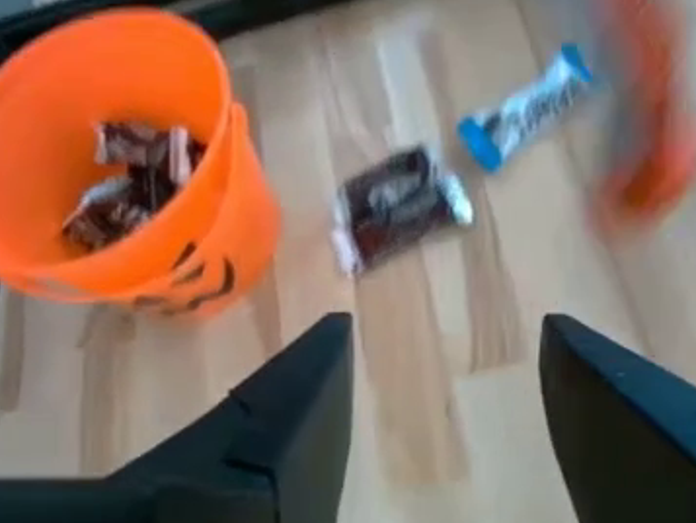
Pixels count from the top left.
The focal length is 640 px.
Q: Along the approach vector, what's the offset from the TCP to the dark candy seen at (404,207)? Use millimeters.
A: 250
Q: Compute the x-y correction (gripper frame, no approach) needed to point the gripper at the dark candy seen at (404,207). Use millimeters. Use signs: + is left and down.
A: (10, 53)
